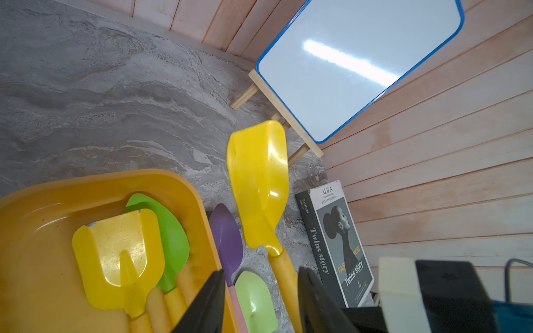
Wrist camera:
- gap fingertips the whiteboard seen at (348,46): 37 centimetres
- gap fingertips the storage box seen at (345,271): 41 centimetres
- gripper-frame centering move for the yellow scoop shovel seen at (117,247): 15 centimetres left, 6 centimetres down
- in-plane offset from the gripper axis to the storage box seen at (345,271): 19 centimetres right, 29 centimetres down
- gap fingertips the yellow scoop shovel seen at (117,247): 17 centimetres
